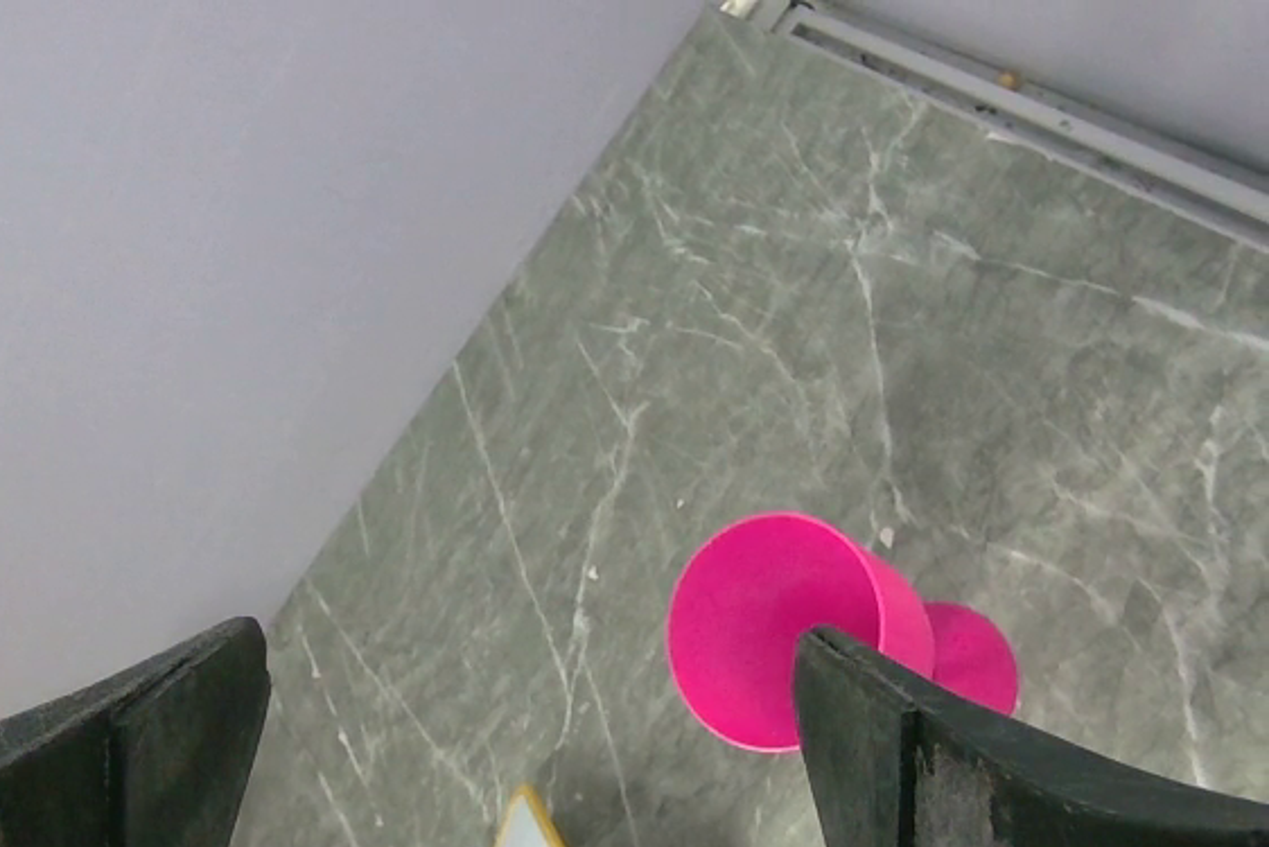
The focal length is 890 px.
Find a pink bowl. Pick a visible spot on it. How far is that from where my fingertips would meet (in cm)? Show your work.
Where the fingertips would meet: at (544, 636), depth ≈ 14.9 cm
Pink bowl: at (780, 574), depth ≈ 34.3 cm
Forward = object depth - fingertip depth = 34.3 - 14.9 = 19.4 cm
Right of the fingertips ≈ 8.7 cm
Down from the fingertips ≈ -0.2 cm
Total distance = √(forward² + right² + down²) = √(19.4² + 8.7² + (-0.2)²) = 21.3 cm
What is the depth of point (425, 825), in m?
0.627
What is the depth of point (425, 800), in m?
0.633
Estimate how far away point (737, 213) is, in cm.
57.2
